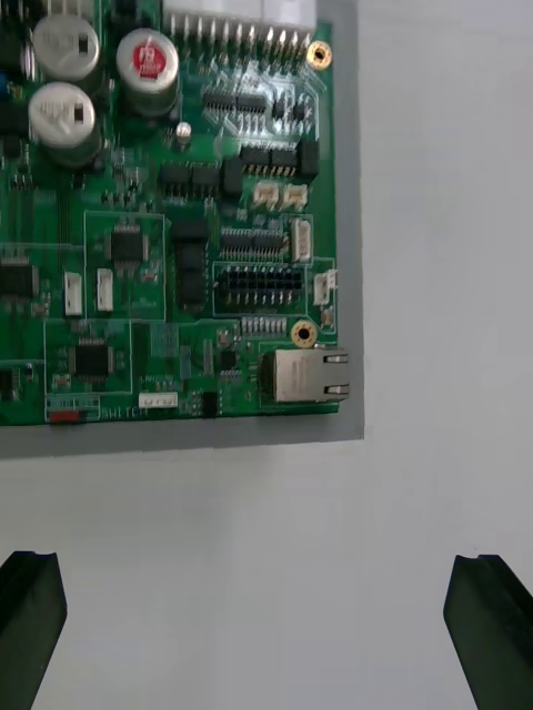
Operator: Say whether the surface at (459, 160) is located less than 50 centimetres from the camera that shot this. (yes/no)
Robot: Yes.
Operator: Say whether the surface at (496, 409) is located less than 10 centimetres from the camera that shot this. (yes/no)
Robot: No.
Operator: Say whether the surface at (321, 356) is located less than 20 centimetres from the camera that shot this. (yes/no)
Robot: Yes.
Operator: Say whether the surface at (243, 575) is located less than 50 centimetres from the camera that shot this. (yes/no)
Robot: Yes.
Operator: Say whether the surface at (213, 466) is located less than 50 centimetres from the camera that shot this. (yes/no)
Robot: Yes.
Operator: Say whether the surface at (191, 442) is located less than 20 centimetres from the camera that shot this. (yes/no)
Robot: Yes.
